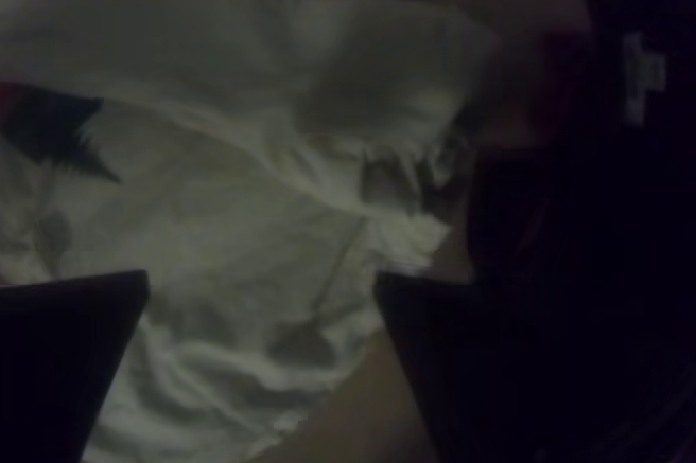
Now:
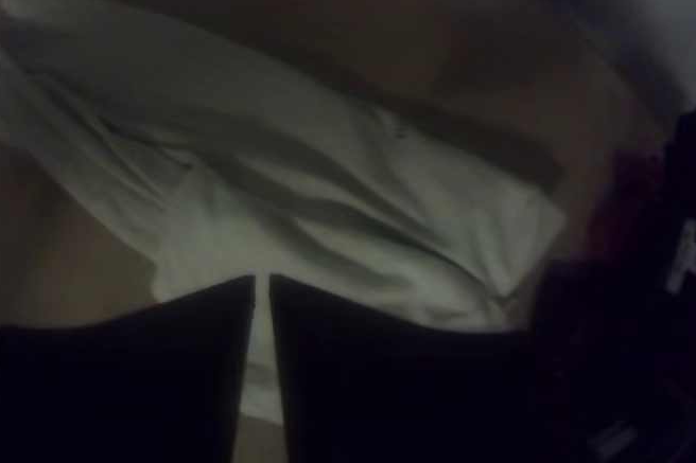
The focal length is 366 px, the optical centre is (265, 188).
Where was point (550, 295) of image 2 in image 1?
[488, 189]
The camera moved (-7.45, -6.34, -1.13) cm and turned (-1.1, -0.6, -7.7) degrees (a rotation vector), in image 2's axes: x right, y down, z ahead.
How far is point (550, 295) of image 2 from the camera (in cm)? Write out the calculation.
Same point in image 1: (488, 189)
Lens distortion: too large to triangulate
Depth ≈ 19.8 cm
